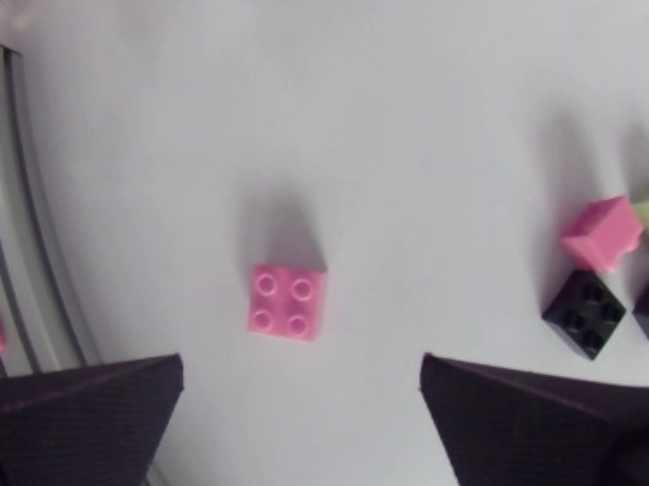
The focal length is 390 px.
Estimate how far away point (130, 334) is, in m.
0.208
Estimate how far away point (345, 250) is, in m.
0.185
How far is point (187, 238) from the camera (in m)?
0.200
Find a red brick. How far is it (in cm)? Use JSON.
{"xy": [288, 298], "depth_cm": 17.0}
